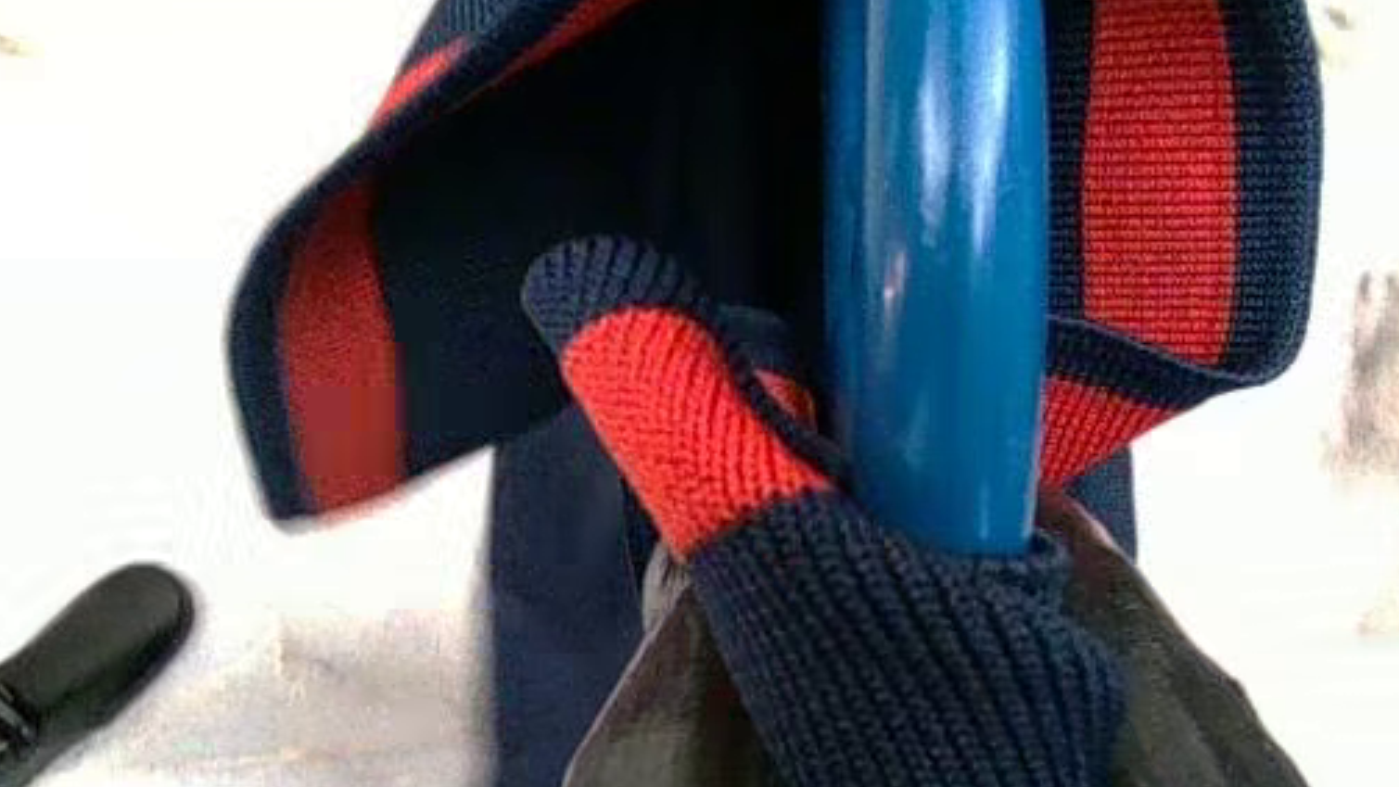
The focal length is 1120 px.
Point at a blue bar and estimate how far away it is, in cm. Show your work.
Position in the image: (938, 31)
Opposite edges: (827, 203), (1047, 203)
Apparent size = 1047 - 827 = 220 px
Real size ≈ 1.2 cm
Depth = focal length * real size / apparent size = 1120 * 1.2 / 220 = 6.1 cm
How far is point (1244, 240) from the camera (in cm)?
7.8
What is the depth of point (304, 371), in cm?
9.3
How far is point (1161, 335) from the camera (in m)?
0.082
